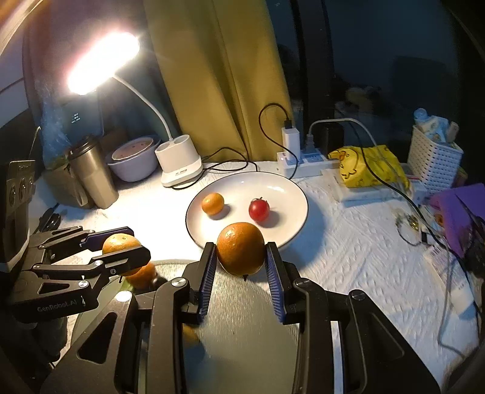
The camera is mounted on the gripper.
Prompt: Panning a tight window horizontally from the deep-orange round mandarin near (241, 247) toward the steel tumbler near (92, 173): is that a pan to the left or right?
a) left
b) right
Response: a) left

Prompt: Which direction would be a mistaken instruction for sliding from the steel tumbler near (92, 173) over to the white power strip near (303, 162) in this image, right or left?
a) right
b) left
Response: b) left

